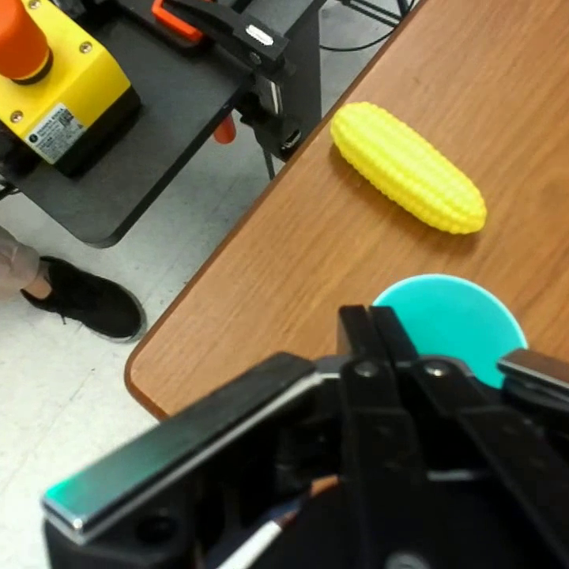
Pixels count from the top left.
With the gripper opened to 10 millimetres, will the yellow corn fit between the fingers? no
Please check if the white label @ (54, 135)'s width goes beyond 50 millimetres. no
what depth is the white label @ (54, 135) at 344 millimetres
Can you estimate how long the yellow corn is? 92 millimetres
